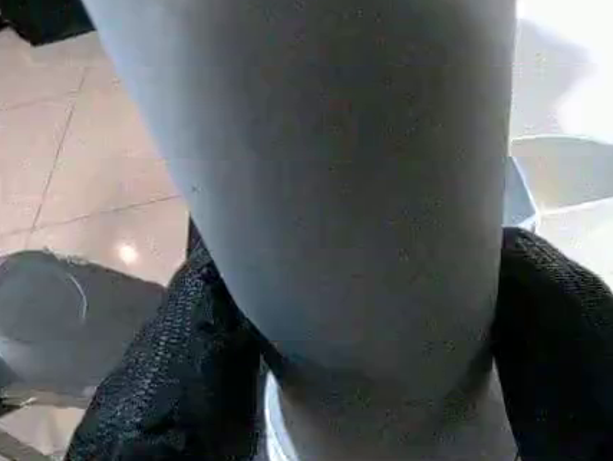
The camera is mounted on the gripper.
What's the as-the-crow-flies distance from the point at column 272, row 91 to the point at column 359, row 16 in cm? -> 1.1 cm
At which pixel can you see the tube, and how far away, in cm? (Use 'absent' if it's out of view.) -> column 343, row 145, 5.7 cm
